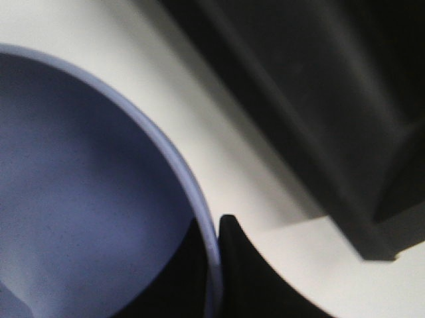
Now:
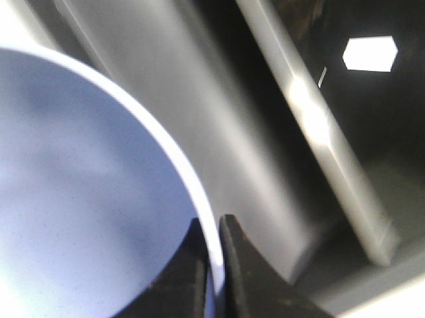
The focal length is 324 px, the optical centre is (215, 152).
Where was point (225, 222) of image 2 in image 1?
on the gripper
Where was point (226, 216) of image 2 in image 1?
on the gripper
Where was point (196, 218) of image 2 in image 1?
on the gripper
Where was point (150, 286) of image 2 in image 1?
on the gripper
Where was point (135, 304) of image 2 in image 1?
on the gripper
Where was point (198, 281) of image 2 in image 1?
on the gripper
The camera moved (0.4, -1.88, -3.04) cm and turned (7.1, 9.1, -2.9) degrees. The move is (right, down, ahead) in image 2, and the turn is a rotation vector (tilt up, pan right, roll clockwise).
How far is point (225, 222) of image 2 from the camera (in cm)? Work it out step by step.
In image 1: it moves with the camera, so can't triangulate
Depth ≈ 10.6 cm
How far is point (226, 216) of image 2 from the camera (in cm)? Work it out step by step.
In image 1: it moves with the camera, so can't triangulate
Depth ≈ 11.4 cm
